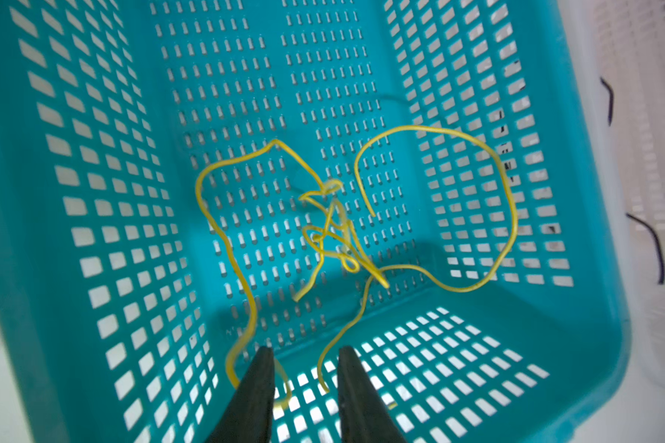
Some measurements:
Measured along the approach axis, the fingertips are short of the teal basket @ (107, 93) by 3.2 in.
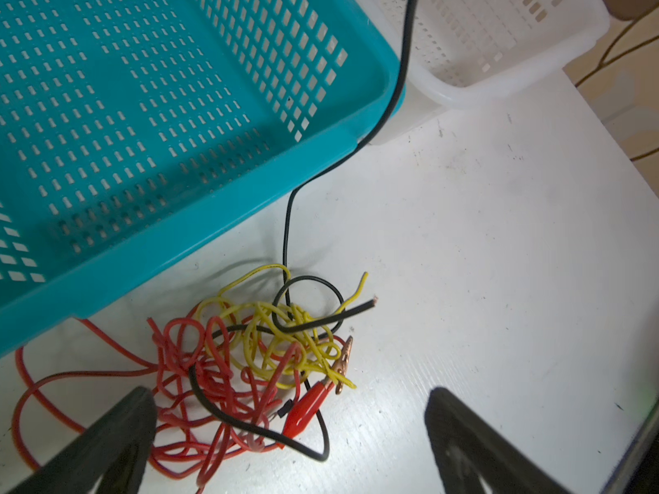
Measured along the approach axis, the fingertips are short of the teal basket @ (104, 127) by 6.8 in.
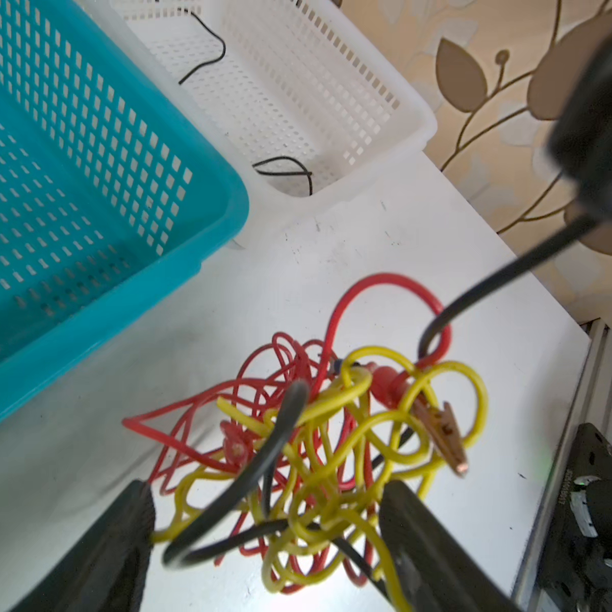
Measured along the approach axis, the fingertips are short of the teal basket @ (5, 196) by 8.1 in.
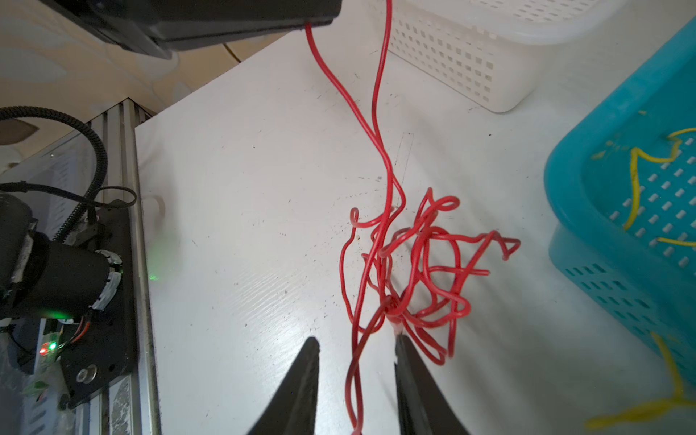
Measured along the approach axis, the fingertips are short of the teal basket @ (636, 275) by 0.3 in.
